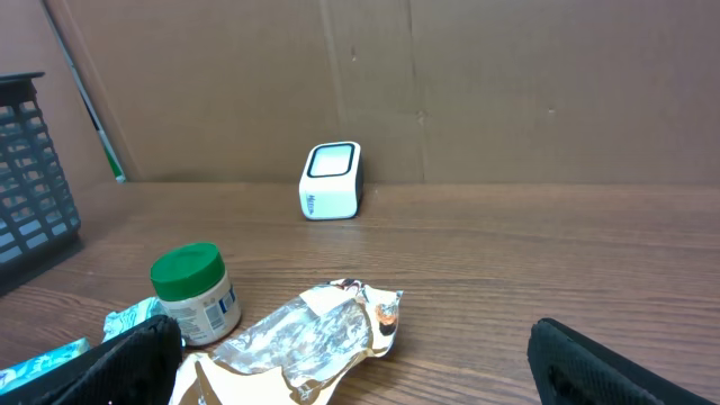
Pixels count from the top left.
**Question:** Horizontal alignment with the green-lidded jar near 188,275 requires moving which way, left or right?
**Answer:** left

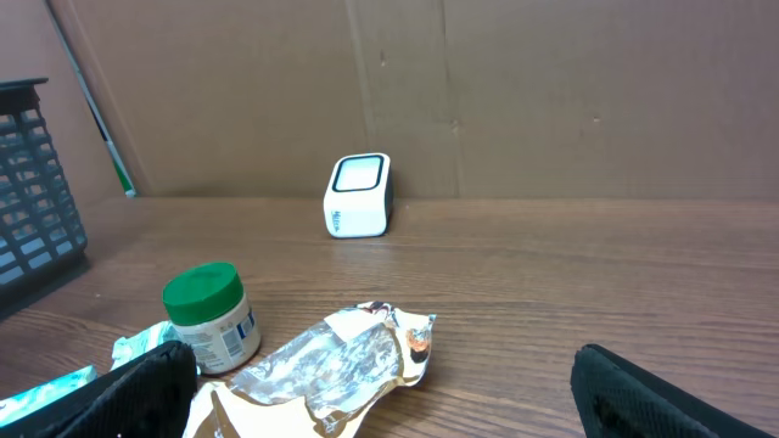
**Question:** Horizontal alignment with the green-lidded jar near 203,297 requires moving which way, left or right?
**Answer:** left

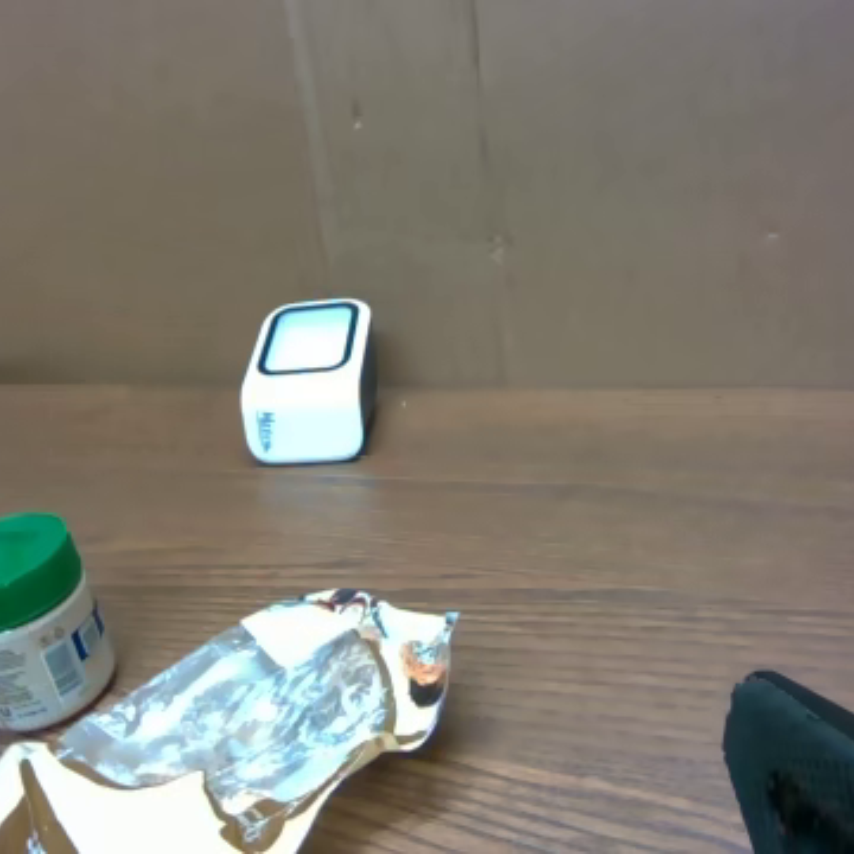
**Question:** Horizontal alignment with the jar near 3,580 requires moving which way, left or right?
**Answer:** left

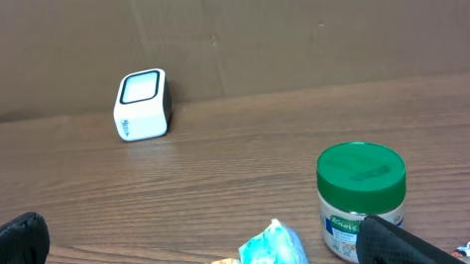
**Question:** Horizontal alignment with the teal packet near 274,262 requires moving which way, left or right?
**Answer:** right

